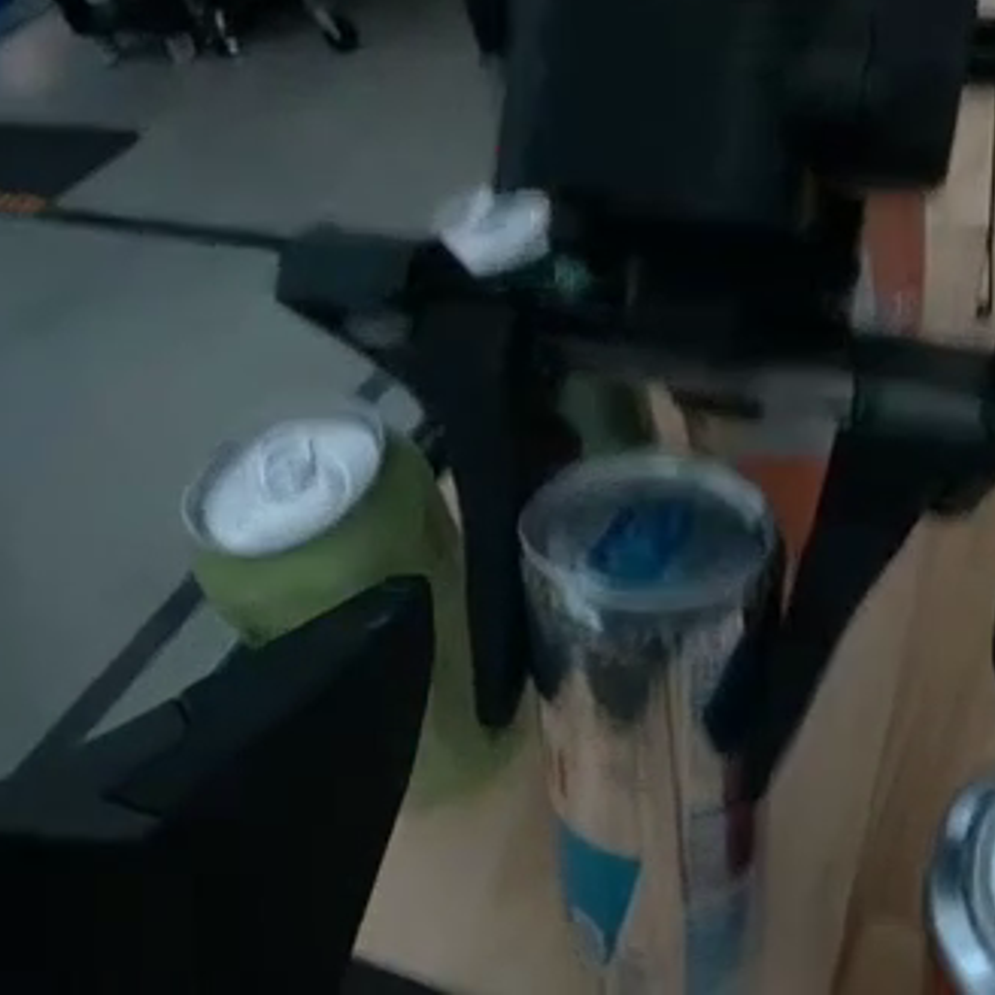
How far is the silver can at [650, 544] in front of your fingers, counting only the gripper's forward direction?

~7.8 cm

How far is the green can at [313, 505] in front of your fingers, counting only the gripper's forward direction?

~12.7 cm

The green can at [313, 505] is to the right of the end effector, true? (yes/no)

no

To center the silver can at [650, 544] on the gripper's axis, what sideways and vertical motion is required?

0.7 cm to the left and 2.6 cm down

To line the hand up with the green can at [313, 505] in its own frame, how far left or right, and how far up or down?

9.0 cm to the left and 3.8 cm down

